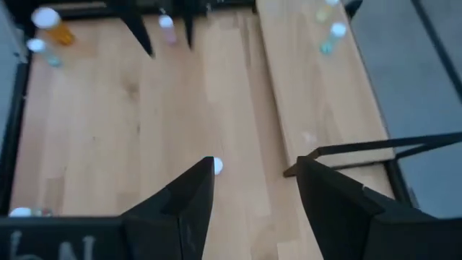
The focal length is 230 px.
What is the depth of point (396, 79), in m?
1.478
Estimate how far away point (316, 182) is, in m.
0.082
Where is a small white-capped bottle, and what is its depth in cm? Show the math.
Pixel: (337, 33)
Edges: (325, 53), (342, 23)
Apparent size = √((342 - 325)² + (53 - 23)²) = 34 px
Real size ≈ 6.6 cm
Distance from the camera = focal length × real size / apparent size = 230 × 6.6 / 34 = 44.6 cm
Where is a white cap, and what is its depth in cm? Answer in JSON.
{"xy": [45, 16], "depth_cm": 47.3}
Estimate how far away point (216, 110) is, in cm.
49.1
